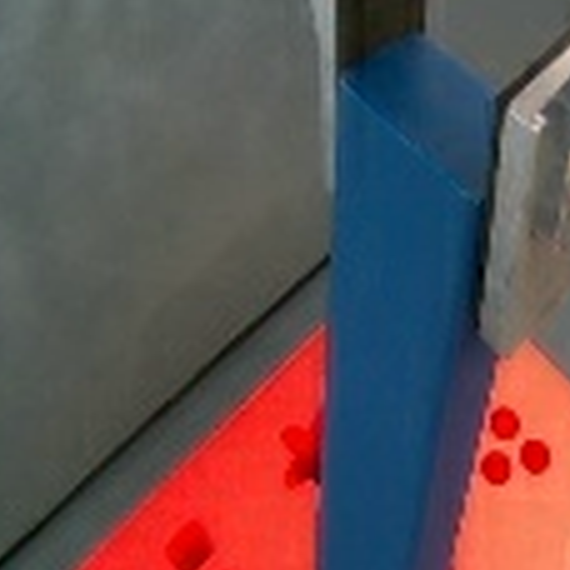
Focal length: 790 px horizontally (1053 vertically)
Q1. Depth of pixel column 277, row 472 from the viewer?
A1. 37.9 cm

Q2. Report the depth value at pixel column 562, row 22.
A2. 56.7 cm

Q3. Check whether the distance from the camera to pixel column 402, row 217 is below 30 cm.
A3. yes

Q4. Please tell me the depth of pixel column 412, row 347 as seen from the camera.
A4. 14.9 cm

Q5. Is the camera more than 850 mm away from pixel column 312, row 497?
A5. no

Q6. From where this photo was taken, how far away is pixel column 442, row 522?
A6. 18.1 cm

